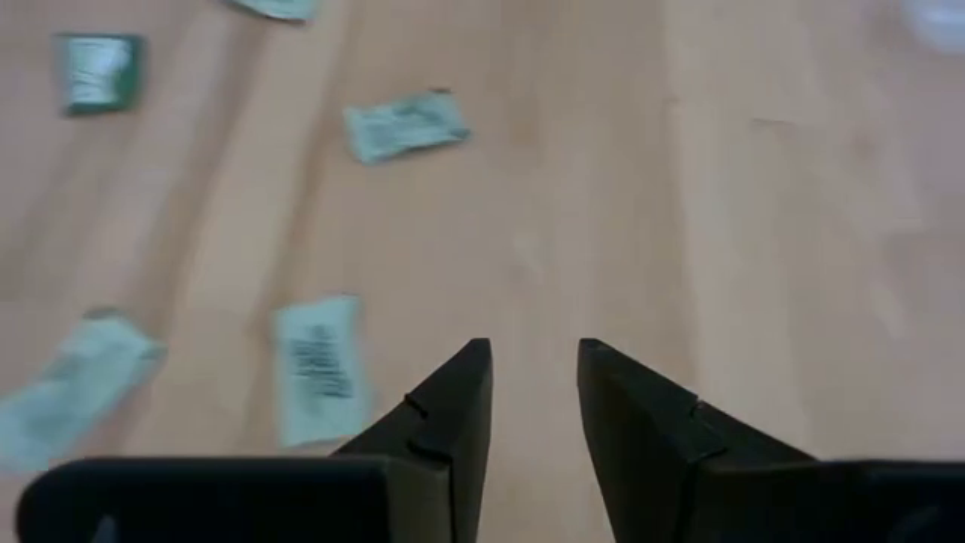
Looking at this picture, how long is the pale packet at x=321, y=367? Roughly is fine. Say it as you would aloud.

sixty millimetres

Edge to edge, how wide is the pale packet at x=321, y=367? Roughly is fine. Say it as you would aloud.

thirty-five millimetres

Estimate the distance from the camera to the pale packet at x=321, y=367. Roughly is fine. Say it as you would aloud.

two hundred five millimetres

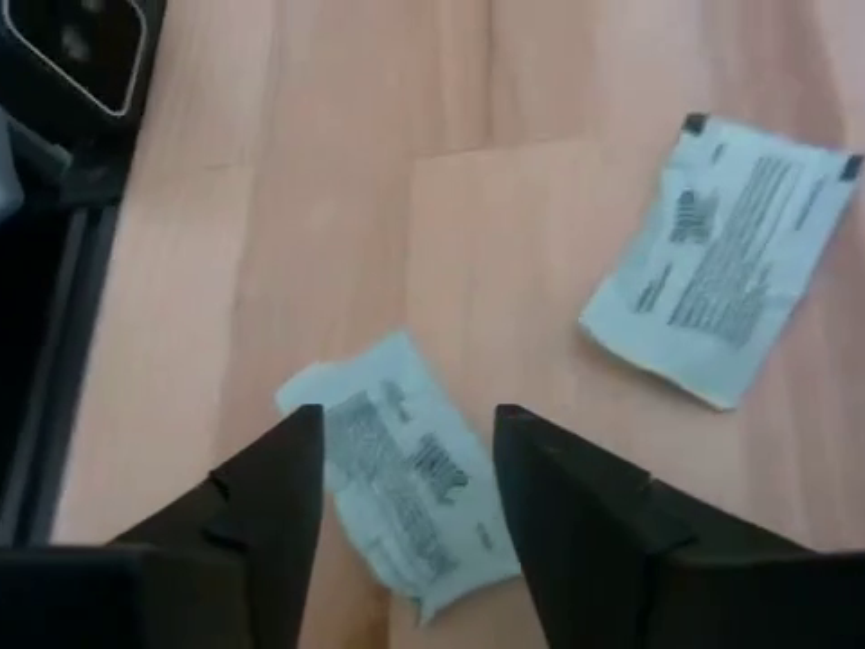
Looking at this picture, how long is the mint packet at x=406, y=458? Roughly is fine. Say it as you would aloud.

fifty-seven millimetres

Edge to edge, how wide is the mint packet at x=406, y=458? Roughly is fine. Say it as you would aloud.

thirty-five millimetres

Estimate the distance from the camera to the mint packet at x=406, y=458. Roughly is fine. Say it as you would aloud.

one hundred twenty-eight millimetres

